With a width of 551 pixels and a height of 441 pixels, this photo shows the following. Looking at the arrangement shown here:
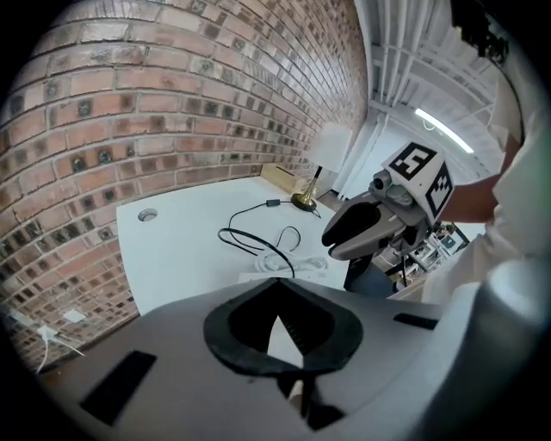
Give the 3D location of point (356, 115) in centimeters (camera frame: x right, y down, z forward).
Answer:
(137.9, -171.1, 169.1)

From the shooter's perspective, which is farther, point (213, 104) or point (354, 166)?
point (354, 166)

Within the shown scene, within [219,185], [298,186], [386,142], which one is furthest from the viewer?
[386,142]

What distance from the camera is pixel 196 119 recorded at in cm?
31.6

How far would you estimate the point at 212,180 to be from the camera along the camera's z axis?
51.1cm

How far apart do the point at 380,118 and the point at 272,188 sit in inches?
136.30

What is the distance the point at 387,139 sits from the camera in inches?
90.80

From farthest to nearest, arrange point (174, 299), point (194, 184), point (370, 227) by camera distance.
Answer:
point (194, 184)
point (174, 299)
point (370, 227)

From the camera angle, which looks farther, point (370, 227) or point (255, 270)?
point (255, 270)

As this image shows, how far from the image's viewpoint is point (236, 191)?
0.52m

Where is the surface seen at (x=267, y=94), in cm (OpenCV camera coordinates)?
(-3.9, -52.3, 43.9)

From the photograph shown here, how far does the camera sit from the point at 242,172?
24.69 inches

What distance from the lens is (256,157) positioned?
25.43 inches

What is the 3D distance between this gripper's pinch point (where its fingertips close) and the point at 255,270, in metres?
0.19

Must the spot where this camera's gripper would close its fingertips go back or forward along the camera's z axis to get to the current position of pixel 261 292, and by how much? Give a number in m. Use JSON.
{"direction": "back", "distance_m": 0.024}

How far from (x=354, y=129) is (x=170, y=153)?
114.98 inches

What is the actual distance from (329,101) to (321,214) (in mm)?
990

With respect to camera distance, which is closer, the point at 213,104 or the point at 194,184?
the point at 213,104

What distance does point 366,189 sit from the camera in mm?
3023

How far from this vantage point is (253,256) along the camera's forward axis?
0.30 metres

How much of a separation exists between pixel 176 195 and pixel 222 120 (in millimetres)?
310

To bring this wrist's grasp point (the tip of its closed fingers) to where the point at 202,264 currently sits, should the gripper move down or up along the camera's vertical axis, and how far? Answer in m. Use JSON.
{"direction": "down", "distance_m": 0.051}

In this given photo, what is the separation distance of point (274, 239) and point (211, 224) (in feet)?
0.60

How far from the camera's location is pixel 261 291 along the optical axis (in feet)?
0.28

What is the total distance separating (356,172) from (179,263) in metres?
3.77

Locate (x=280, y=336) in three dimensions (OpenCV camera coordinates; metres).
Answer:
(0.007, 0.213, 0.180)

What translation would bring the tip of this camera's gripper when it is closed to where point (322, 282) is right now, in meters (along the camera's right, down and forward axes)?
(0.094, 0.095, 0.152)
